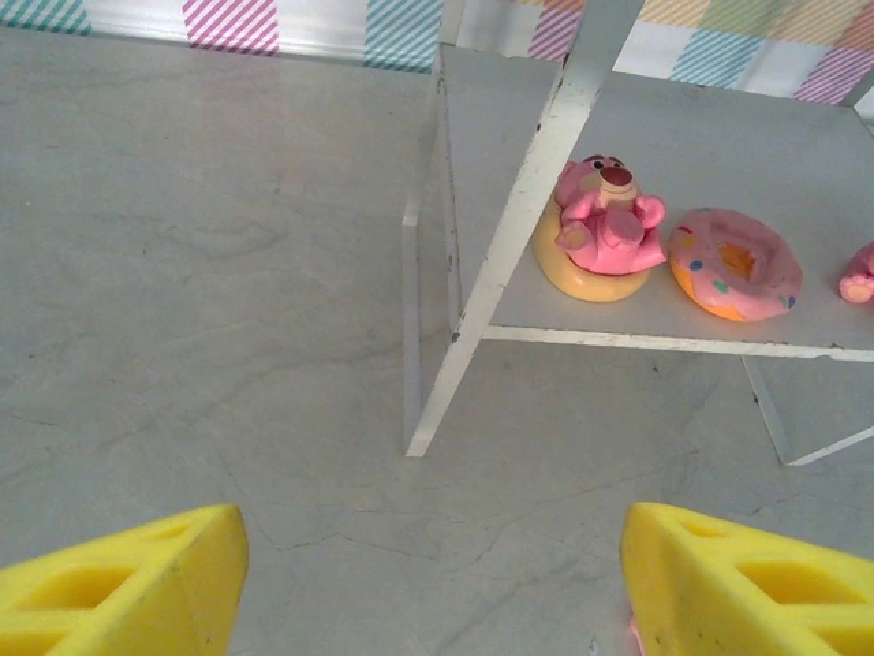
The photo places the pink toy at 608,235 at a depth of 21.2cm.
The photo places the donut at 735,267 at a depth of 24.3cm.
In the gripper frame, the vertical correction needed to align with the pink toy at 608,235 is 1.3cm up.
